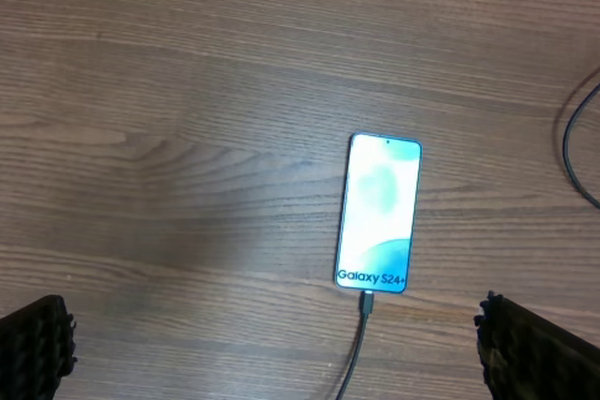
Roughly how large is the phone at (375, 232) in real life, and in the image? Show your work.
Physical size: about 15.8 cm
Endpoints: (369, 290), (387, 136)
Apparent size = sqrt((387 - 369)^2 + (290 - 136)^2) = 155 px
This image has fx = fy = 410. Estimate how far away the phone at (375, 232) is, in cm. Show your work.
Distance from the camera = focal length * physical size / apparent size = 410 * 15.8 / 155 = 41.8 cm
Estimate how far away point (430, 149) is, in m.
0.426
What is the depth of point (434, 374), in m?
0.421
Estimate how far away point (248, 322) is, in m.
0.402
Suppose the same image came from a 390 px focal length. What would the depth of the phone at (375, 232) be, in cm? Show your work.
Distance from the camera = focal length * physical size / apparent size = 390 * 15.8 / 155 = 39.8 cm
